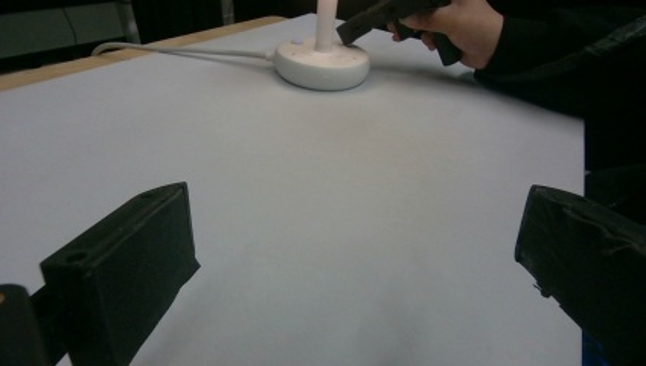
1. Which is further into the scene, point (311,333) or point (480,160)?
point (480,160)
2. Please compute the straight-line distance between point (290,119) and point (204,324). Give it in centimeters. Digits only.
21.2
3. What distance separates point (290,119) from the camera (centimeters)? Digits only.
32.5
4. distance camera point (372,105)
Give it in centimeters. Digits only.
36.4
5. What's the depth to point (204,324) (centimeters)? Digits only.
16.1
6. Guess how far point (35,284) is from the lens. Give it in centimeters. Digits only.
16.9
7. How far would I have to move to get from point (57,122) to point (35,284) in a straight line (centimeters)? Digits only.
17.9
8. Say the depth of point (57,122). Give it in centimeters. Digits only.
28.7
